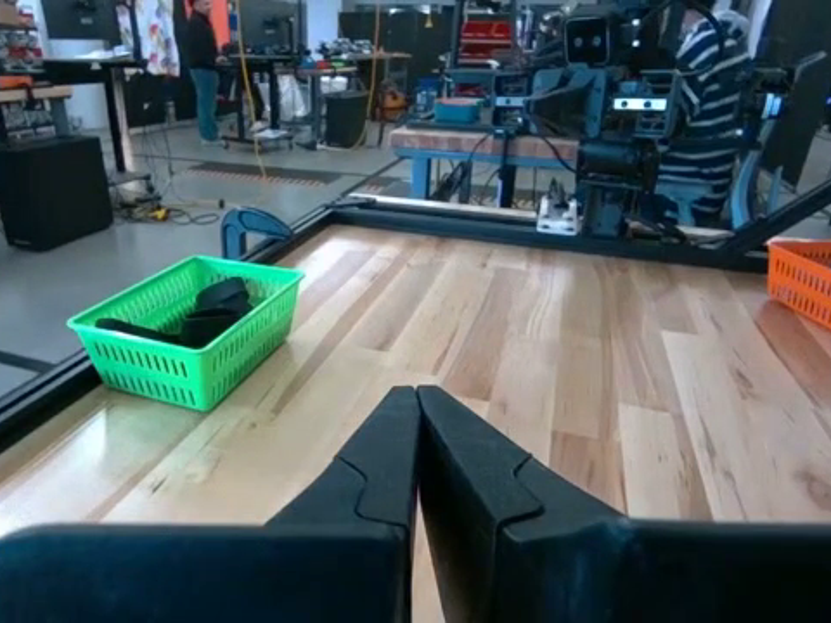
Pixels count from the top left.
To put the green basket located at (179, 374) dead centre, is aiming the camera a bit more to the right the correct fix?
no
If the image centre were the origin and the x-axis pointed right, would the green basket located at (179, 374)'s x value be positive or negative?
negative
